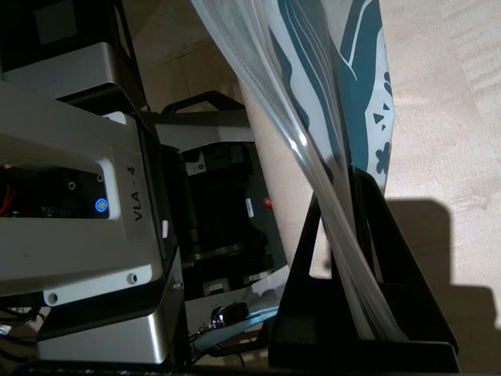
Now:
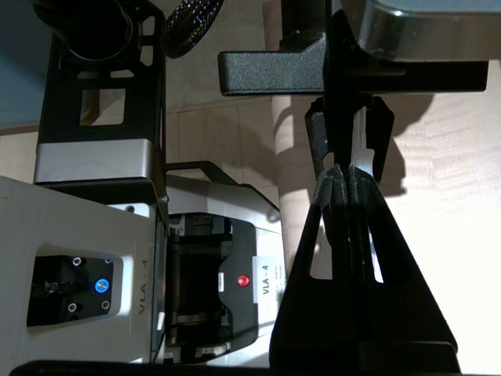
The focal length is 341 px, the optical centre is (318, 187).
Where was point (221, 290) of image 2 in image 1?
[251, 215]
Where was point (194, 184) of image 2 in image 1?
[203, 116]
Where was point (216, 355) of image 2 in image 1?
[261, 278]
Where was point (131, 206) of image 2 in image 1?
[108, 115]
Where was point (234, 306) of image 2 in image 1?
[269, 230]
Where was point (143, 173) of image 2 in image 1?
[110, 79]
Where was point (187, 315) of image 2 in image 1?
[227, 246]
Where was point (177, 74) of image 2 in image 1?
[169, 15]
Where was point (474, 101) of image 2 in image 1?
out of view
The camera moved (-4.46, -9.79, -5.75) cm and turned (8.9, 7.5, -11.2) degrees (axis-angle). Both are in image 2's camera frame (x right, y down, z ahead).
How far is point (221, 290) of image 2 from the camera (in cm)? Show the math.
Same point in image 1: (251, 215)
Lens distortion: small
Corrected for the turn = (251, 215) rotated by (-8.9, -7.5, 11.2) degrees = (191, 252)
Disparity in y = 252 − 290 = -38 px
Pixels from centre = 252 − 187 = 65 px
Depth = (focal length × move down − pixels from centre × move ahead) ÷ disparity = (341 × (-9.79) − 65 × (-5.75)) ÷ (-38) = (-3338.39 − (-373.75)) ÷ (-38) = -2964.64 ÷ (-38) = 78.0 cm
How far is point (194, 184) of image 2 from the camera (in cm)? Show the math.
Same point in image 1: (203, 116)
Lens distortion: small
Corrected for the turn = (203, 116) rotated by (-8.9, -7.5, 11.2) degrees = (166, 142)
Disparity in y = 142 − 184 = -42 px
Pixels from centre = 142 − 187 = -45 px
Depth = (focal length × move down − pixels from centre × move ahead) ÷ disparity = (341 × (-9.79) − (-45) × (-5.75)) ÷ (-42) = (-3338.39 − 258.75) ÷ (-42) = -3597.14 ÷ (-42) = 85.6 cm
